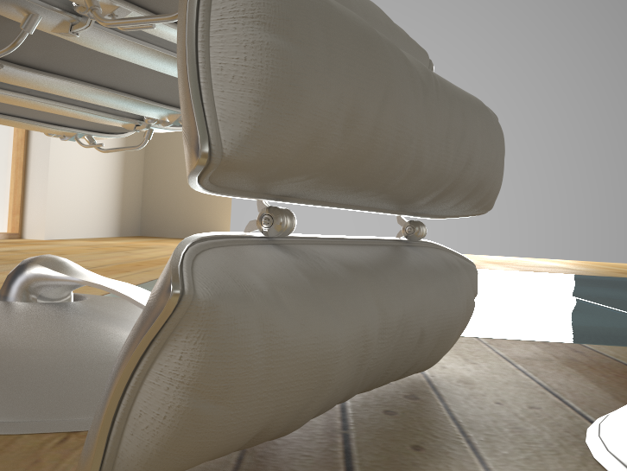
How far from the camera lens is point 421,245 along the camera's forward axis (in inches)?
31.0

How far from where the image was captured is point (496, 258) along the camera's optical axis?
5429 millimetres

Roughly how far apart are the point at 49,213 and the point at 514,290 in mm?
2830

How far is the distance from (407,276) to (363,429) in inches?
5.2

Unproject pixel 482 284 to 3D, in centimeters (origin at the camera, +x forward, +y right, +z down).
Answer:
(244, 53, 15)

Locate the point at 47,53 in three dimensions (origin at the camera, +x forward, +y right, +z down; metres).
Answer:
(0.65, -0.23, -0.16)

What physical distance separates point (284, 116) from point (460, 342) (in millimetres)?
791

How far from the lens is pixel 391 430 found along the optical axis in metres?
0.60

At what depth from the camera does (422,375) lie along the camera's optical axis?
0.84 meters

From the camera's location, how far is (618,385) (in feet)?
2.78

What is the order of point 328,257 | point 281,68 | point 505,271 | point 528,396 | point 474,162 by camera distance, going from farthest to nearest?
point 505,271, point 528,396, point 474,162, point 328,257, point 281,68

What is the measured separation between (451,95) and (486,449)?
277 mm

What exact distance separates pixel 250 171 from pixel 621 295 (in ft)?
7.12

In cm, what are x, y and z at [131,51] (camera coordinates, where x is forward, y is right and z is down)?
(66, -16, -16)

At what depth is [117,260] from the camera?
104 inches

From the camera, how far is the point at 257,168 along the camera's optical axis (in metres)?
0.39

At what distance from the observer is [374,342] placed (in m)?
0.55

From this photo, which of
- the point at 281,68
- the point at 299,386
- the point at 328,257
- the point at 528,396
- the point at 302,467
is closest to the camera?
the point at 281,68

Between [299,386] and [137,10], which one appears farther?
[137,10]

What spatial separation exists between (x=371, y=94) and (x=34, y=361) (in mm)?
338

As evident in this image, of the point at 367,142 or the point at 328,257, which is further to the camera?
the point at 328,257

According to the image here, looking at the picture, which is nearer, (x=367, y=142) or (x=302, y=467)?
(x=367, y=142)

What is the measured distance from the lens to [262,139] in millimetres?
375
